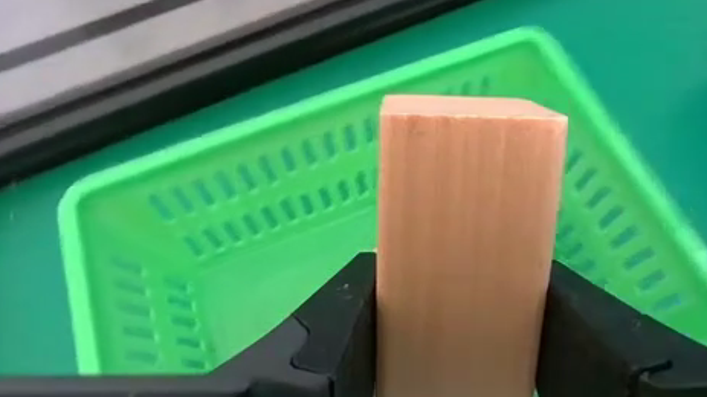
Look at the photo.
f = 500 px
From the end effector fingertips to the block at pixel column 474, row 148 it is 42 millimetres.
Counting only the direction the gripper points, the green basket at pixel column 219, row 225 is ahead of the jaw tips by 56 millimetres.
Relative to the end effector, the green basket falls on the left.
